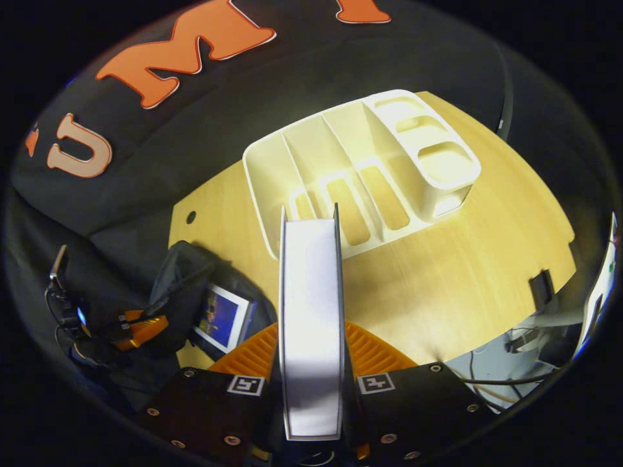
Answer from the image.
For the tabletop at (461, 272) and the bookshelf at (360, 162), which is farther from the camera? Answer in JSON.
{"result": "bookshelf"}
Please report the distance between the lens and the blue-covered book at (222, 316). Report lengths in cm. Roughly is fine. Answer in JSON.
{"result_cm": 41}
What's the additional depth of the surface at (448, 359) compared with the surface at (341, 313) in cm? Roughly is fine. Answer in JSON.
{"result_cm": 13}
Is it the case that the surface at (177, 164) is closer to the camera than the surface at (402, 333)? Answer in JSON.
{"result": false}
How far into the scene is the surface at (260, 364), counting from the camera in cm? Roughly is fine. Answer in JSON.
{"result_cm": 9}
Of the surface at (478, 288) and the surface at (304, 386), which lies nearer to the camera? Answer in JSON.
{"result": "surface at (304, 386)"}
